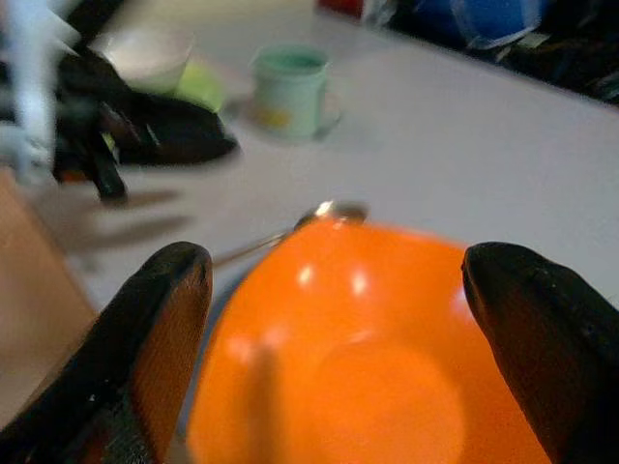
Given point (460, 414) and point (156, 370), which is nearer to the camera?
point (156, 370)

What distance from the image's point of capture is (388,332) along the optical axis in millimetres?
236

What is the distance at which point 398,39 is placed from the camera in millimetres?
724

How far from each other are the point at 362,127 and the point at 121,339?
408 millimetres

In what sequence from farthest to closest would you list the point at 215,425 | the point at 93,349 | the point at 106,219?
1. the point at 106,219
2. the point at 215,425
3. the point at 93,349

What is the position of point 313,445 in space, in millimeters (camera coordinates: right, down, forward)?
(3, 108, 192)

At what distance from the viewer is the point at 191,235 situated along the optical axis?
0.296 metres

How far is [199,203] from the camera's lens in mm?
325

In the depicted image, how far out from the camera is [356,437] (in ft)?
0.645

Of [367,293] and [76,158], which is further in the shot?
[367,293]

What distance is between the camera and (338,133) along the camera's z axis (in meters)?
0.424

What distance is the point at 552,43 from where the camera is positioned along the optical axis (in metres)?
0.777

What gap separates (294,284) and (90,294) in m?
0.137

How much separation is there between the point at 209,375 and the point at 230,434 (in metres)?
0.026

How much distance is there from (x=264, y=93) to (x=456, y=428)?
1.055 feet

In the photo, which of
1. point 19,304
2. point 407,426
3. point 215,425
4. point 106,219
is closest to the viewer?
point 215,425

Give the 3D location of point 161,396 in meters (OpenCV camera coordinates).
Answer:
(-0.025, 0.030, 0.068)

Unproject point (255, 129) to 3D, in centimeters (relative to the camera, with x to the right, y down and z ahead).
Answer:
(-5.5, -10.5, 42.1)

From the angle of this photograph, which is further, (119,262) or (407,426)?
(119,262)

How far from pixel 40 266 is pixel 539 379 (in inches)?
11.85

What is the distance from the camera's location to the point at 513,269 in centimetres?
8.0

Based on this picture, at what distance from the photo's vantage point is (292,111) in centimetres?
38.8

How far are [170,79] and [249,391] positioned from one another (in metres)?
0.346
